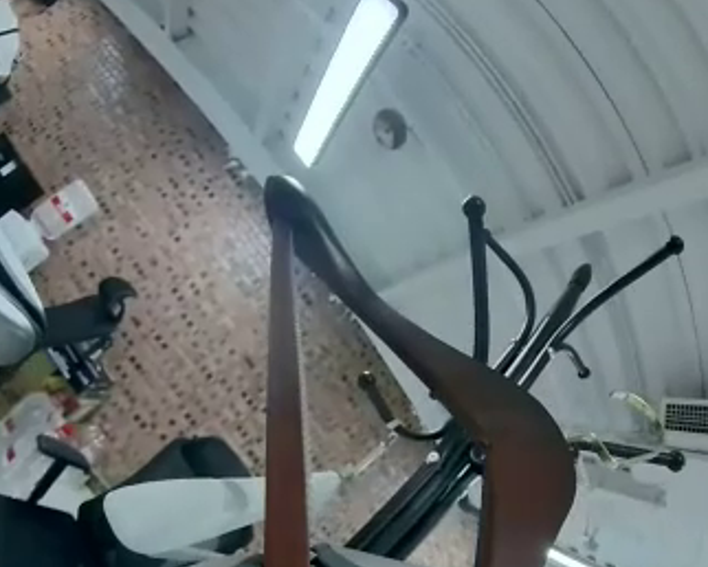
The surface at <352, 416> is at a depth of 3.16m.
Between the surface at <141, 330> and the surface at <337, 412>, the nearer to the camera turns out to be the surface at <141, 330>.
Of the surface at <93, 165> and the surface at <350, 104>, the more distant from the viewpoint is the surface at <93, 165>.
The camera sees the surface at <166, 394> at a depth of 2.38m.
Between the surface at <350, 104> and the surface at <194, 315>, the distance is 2.03m.
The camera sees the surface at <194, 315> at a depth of 2.67m.
